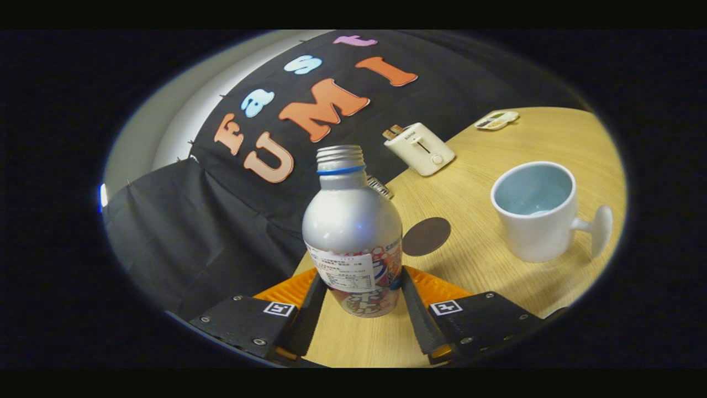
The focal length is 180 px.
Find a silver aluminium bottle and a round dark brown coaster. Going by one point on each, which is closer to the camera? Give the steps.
Silver aluminium bottle: at (353, 237), depth ~ 9.1 cm
Round dark brown coaster: at (426, 236), depth ~ 27.0 cm
Comparison: 9.1 < 27.0
Closer to the camera: silver aluminium bottle
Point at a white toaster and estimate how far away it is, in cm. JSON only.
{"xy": [421, 148], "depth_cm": 41.7}
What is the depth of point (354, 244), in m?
0.092
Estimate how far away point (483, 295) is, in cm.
6.8
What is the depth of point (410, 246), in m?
0.277
